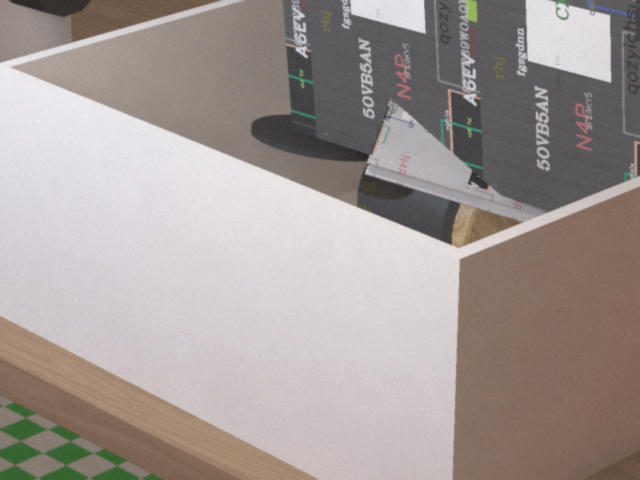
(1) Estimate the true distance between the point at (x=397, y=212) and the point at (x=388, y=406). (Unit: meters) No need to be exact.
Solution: Around 0.3 metres.
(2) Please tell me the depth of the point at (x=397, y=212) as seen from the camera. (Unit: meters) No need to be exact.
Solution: The point at (x=397, y=212) sits about 1.6 metres away.
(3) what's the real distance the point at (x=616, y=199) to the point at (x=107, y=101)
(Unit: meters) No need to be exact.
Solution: Straight line: 0.4 metres.
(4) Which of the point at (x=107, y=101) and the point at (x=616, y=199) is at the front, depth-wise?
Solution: The point at (x=616, y=199), it seems.
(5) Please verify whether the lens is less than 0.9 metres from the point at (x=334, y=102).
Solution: no
